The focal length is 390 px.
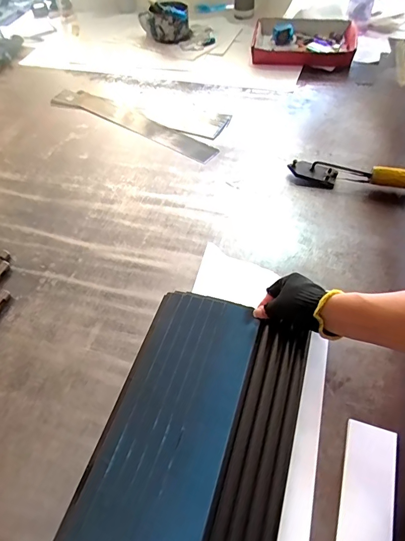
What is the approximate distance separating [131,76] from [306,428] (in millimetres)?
1157

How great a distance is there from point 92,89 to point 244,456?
111.7cm

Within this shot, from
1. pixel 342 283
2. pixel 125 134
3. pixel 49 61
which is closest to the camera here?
pixel 342 283

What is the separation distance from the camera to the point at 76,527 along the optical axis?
0.48 m

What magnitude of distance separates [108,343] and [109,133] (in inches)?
24.93

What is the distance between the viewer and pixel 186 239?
2.565ft

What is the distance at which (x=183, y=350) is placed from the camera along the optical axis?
59.4 cm

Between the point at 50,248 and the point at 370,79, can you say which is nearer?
the point at 50,248

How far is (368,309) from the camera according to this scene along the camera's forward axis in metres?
0.49

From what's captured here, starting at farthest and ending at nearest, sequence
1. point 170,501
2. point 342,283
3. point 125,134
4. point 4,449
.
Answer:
point 125,134 > point 342,283 > point 4,449 > point 170,501

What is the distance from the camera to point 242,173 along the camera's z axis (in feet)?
2.98

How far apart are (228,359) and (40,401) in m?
0.29

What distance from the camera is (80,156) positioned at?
97.4 centimetres

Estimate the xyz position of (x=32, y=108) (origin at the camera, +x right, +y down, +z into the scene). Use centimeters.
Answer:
(-50.4, -47.9, 114.6)

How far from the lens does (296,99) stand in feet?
3.62

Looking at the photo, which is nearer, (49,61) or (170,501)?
(170,501)

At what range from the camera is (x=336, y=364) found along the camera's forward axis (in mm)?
602

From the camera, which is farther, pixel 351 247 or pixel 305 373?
pixel 351 247

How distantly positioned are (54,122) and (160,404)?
88.7 centimetres

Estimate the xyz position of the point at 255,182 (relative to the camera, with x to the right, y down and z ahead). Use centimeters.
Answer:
(12.2, -20.4, 89.5)

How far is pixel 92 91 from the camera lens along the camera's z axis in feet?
3.89

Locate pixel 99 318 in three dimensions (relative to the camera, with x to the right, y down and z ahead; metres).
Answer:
(-0.179, 0.083, 0.672)

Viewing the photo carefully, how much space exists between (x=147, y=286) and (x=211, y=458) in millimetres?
321
